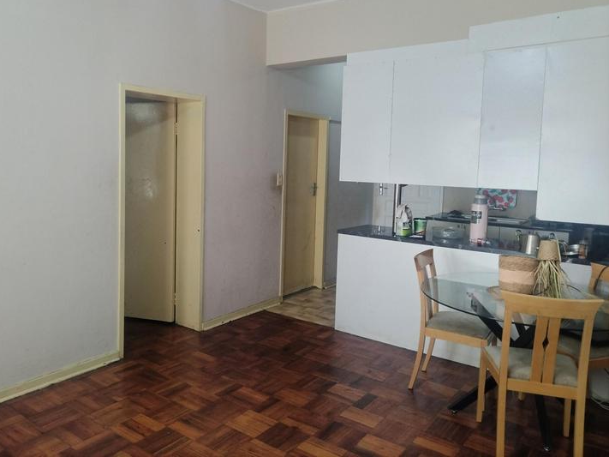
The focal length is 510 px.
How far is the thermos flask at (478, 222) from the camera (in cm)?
419.1
